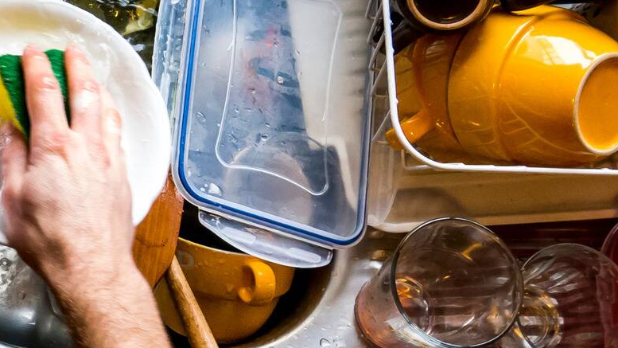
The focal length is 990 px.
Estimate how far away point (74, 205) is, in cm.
61.7
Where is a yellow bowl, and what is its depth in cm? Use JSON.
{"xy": [226, 290], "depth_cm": 74.7}
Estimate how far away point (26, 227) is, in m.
0.618
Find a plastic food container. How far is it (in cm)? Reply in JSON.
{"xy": [268, 85], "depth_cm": 74.2}
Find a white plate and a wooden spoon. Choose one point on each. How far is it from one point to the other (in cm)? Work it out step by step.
White plate: pixel (11, 38), depth ≈ 67.3 cm
Wooden spoon: pixel (158, 234), depth ≈ 71.4 cm
Gap in the image plane ≈ 17.1 cm
Depth gap = 71.4 − 67.3 = 4.1 cm
Distance = √(gap in the image plane² + depth gap²) = √(17.1² + 4.1²) = 17.6 cm
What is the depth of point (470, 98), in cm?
62.2
